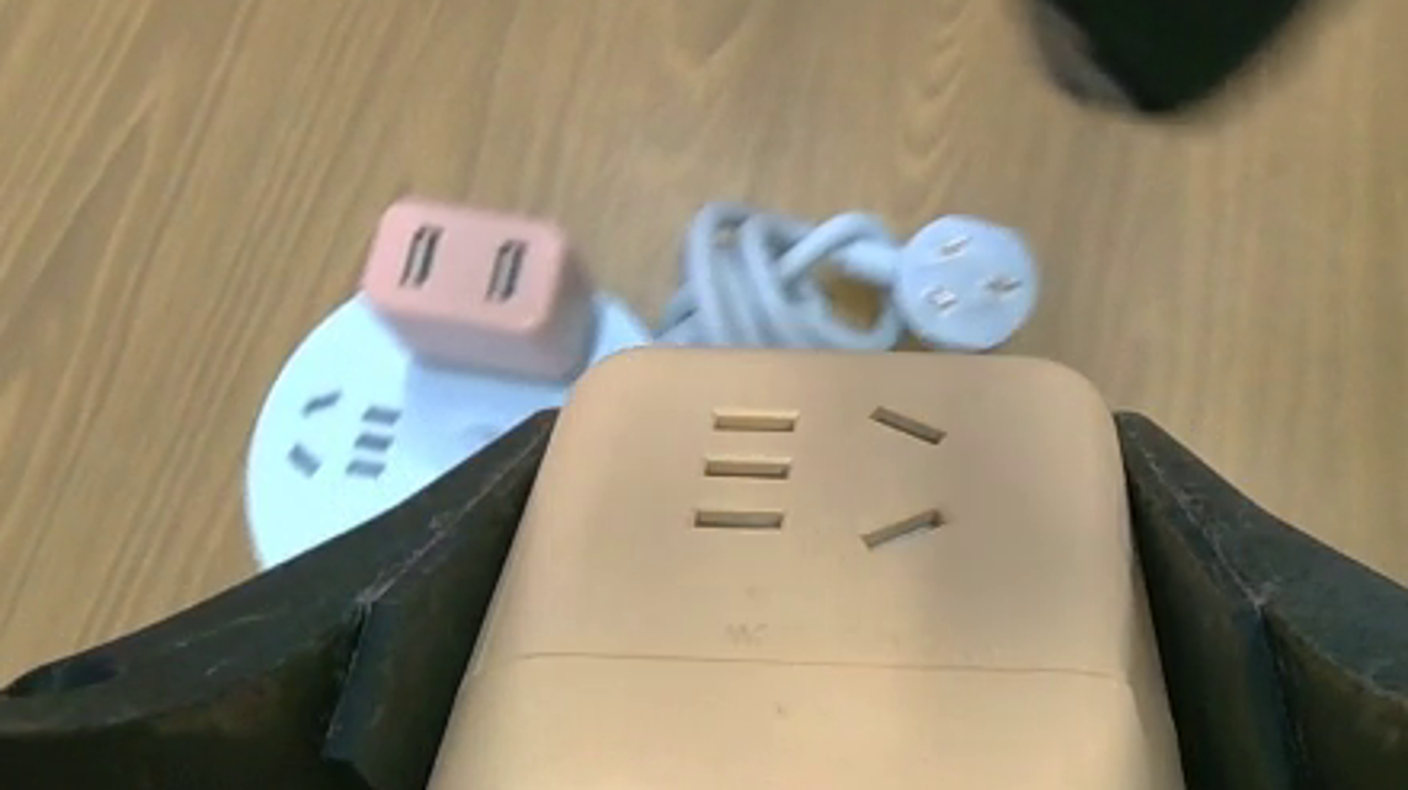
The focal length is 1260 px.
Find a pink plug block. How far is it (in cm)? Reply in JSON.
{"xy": [481, 292], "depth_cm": 25.7}
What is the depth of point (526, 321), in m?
0.26
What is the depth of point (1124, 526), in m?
0.11
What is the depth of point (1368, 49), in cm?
39.9
